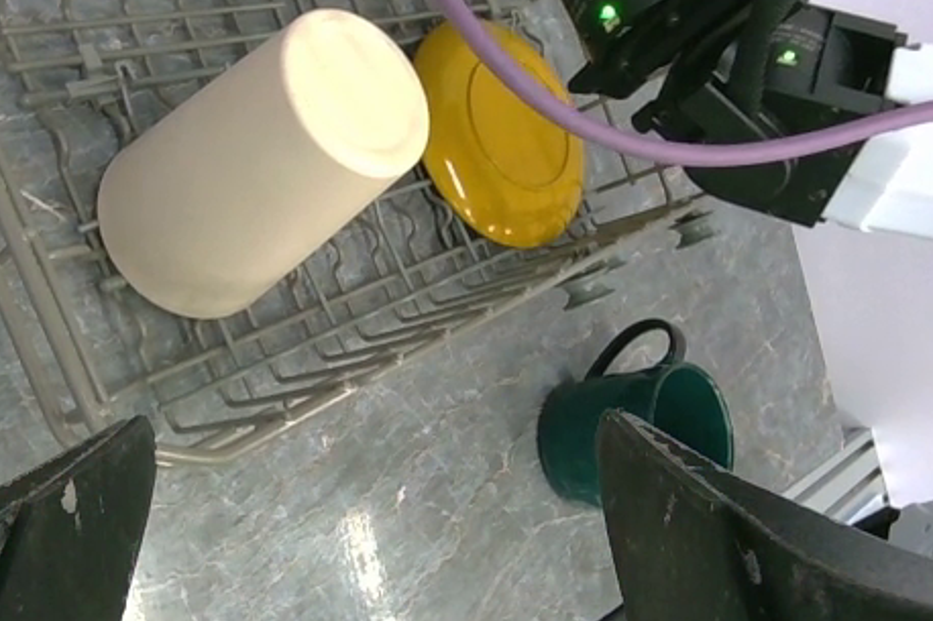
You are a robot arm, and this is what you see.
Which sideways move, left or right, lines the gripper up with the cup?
Right.
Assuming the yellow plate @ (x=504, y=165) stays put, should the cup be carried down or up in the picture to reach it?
Up.
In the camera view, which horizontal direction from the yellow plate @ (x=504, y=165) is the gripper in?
Left.
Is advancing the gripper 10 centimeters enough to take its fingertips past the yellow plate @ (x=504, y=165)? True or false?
False.
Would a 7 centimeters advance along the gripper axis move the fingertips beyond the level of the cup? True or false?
False.
